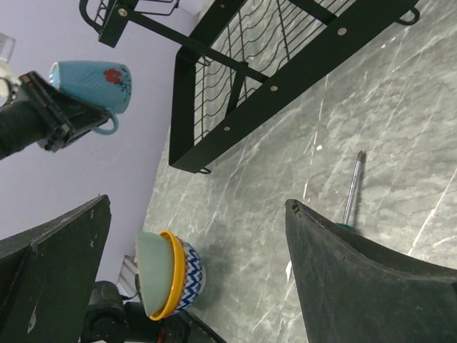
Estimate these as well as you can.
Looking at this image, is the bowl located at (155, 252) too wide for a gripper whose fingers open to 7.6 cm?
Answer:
No
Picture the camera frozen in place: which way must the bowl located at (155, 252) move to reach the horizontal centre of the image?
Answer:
Right
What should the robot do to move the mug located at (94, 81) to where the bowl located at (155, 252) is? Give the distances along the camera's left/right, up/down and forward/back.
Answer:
Right: 9.4 cm; down: 24.1 cm; back: 3.3 cm
